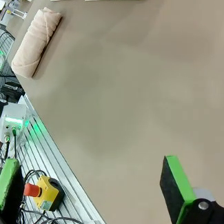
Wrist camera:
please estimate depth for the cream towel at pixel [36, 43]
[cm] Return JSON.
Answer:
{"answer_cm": 70.0}
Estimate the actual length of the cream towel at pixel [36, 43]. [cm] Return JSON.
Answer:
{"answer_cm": 21.8}
